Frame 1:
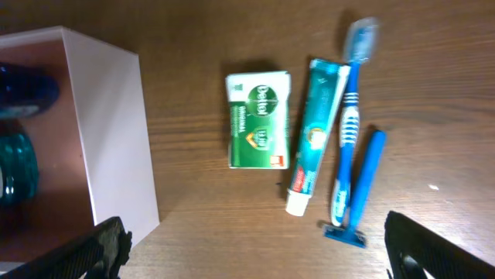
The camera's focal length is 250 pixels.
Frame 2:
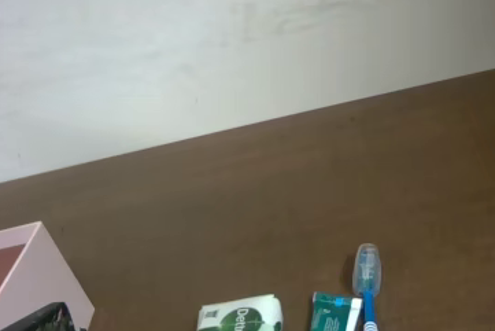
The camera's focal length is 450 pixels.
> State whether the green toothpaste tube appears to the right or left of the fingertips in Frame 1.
Right
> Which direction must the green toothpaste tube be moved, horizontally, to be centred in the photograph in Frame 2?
Left
